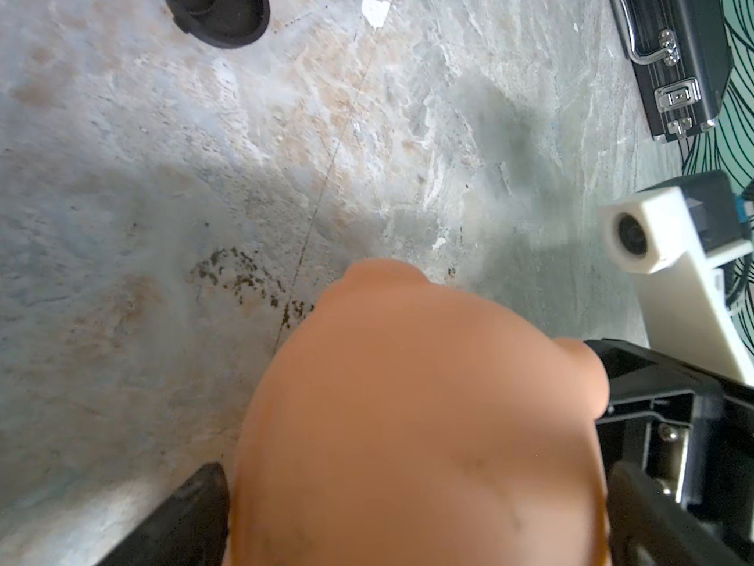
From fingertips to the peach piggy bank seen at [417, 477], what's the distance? Distance is 2.3 centimetres.
